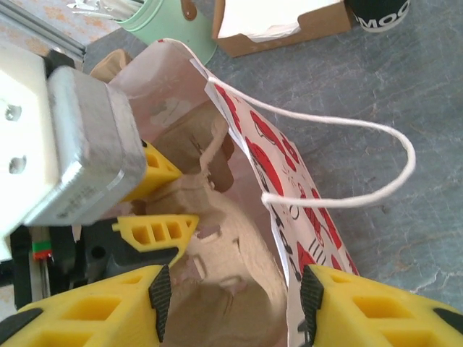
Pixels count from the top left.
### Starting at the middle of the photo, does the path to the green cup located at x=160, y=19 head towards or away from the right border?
away from

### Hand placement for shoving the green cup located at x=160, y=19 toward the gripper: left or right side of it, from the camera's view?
left

